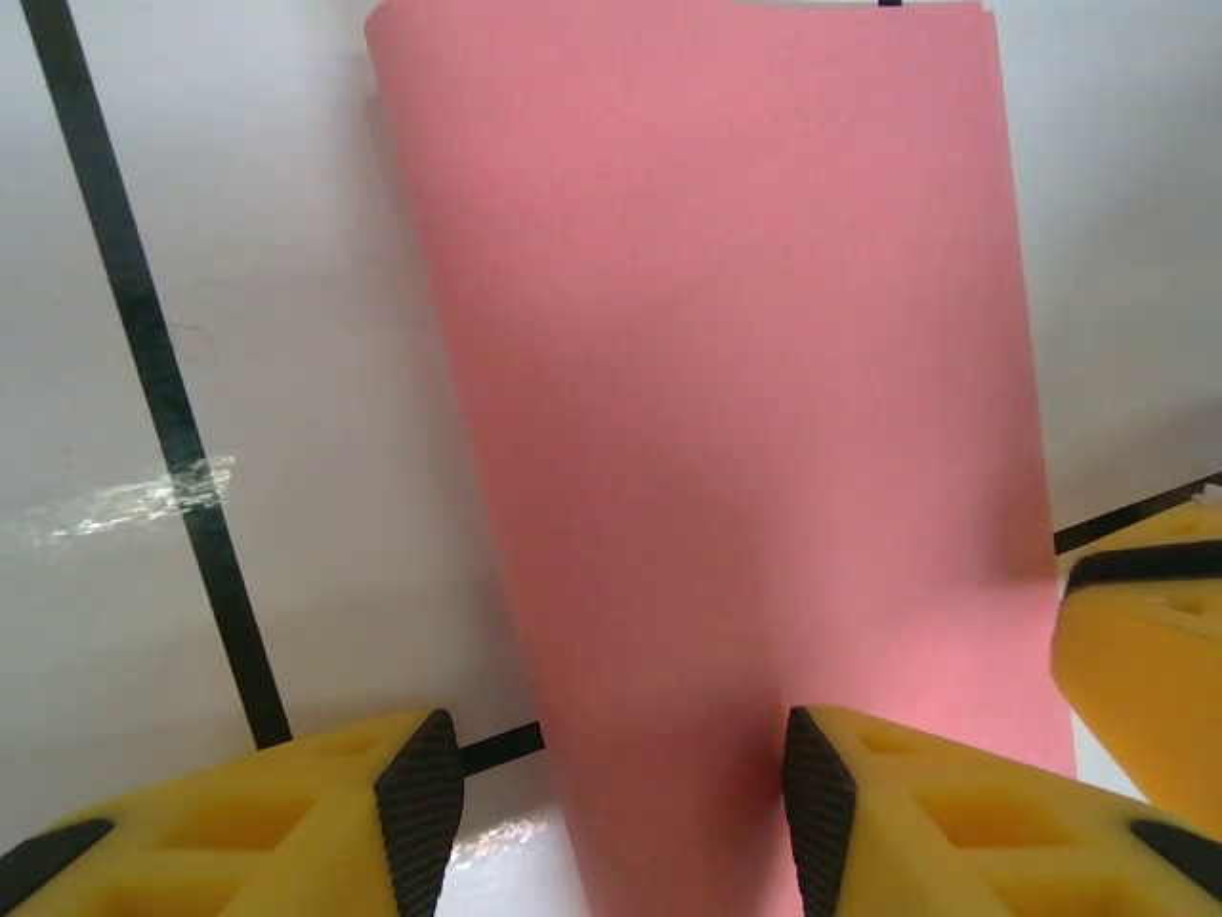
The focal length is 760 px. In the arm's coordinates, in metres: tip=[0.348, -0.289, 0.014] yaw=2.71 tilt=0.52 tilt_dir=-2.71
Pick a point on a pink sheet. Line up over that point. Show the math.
Pink sheet: pixel (718, 228)
Spot straight below the gripper: (618, 738)
Offset right in the picture ≈ 0.011 m
Offset up in the picture ≈ 0.062 m
Picture right, in the arm's axes = (cos(yaw), sin(yaw)) = (cos(2.71), sin(2.71)) = (-0.908, 0.418)
Picture up, in the arm's axes = (-sin(yaw), cos(yaw)) = (-0.418, -0.908)
Move = offset right × picture right + offset up × picture up = 0.011 × (-0.908, 0.418) + 0.062 × (-0.418, -0.908) = (-0.036, -0.052) m
Goal = tip + move = (0.348, -0.289) + (-0.036, -0.052) = (0.312, -0.341) m
Length of the move = √((-0.036)² + (-0.052)²) = 0.063 m
Lined up before moving (within 0.02 m)? 0.063 ≥ 0.02, so no
